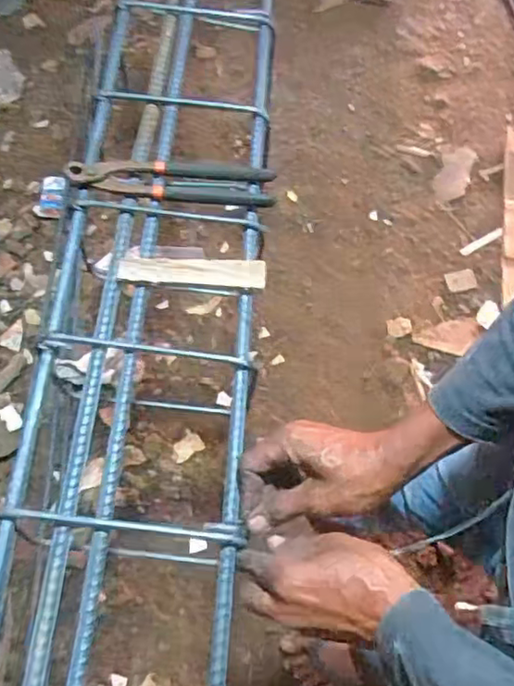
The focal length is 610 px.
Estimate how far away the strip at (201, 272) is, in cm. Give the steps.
Edge pixels: (116, 269), (266, 276)
Actual span across the view ≈ 15.0 cm
Apparent span = √((266 − 116)² + (276 − 269)²) = 150 px
Depth = focal length × actual span / apparent span = 610 × 15.0 / 150 = 61.0 cm
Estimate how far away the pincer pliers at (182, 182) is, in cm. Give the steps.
Edge pixels: (65, 172), (266, 190)
Actual span across the view ≈ 21.8 cm
Apparent span = √((266 − 65)² + (190 − 172)²) = 202 px
Depth = focal length × actual span / apparent span = 610 × 21.8 / 202 = 65.8 cm
